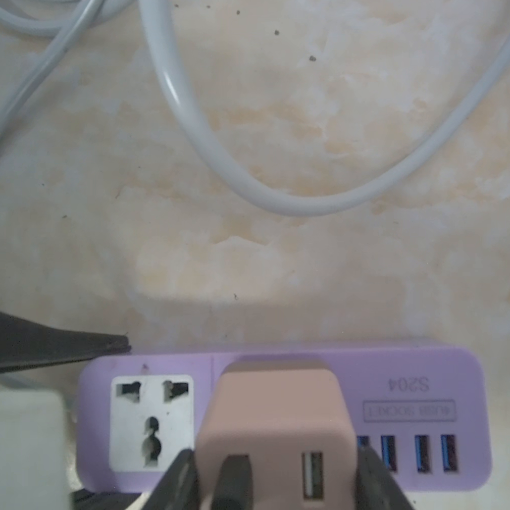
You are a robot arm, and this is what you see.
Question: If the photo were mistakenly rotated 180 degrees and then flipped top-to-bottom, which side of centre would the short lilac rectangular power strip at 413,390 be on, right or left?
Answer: left

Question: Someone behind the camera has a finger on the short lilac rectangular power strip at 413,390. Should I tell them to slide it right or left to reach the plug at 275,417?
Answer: left

